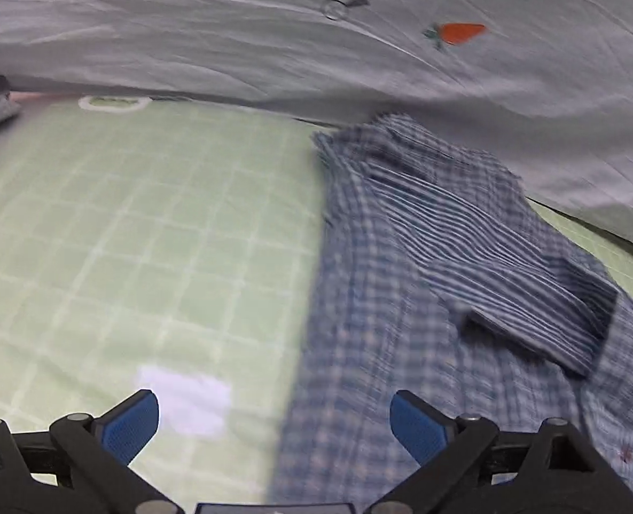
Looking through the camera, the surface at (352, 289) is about 26.6 centimeters away.
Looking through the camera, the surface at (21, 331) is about 20.7 centimeters away.
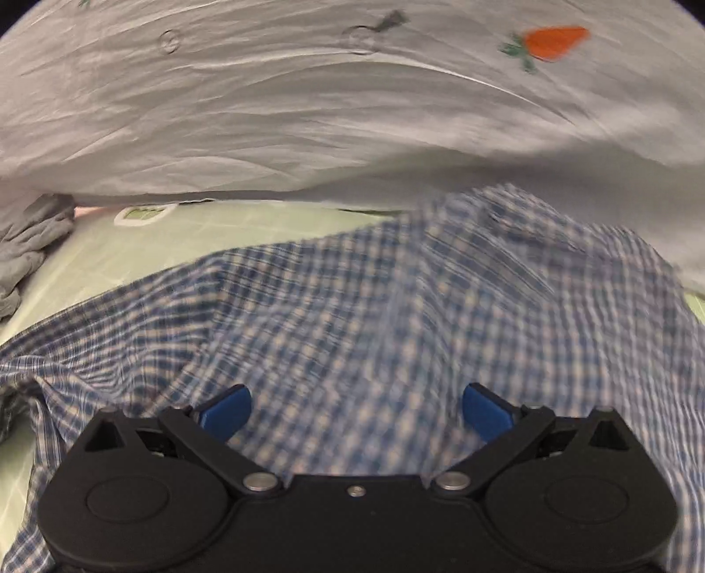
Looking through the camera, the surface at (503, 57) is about 17.0 centimeters away.
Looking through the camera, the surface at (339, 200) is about 28.0 centimeters away.
